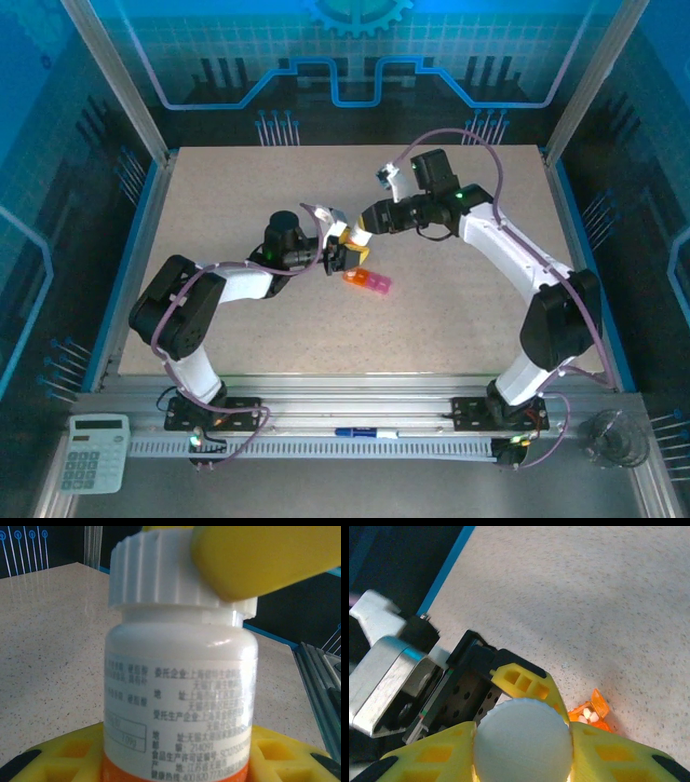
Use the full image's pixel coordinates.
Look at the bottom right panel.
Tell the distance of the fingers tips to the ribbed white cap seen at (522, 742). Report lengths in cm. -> About 1.3 cm
